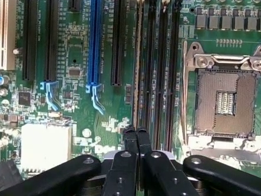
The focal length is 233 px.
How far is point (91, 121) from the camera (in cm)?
21.3
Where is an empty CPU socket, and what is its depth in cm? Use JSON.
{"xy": [224, 98], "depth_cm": 20.0}
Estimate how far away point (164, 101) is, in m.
0.204
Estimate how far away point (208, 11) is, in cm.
19.9
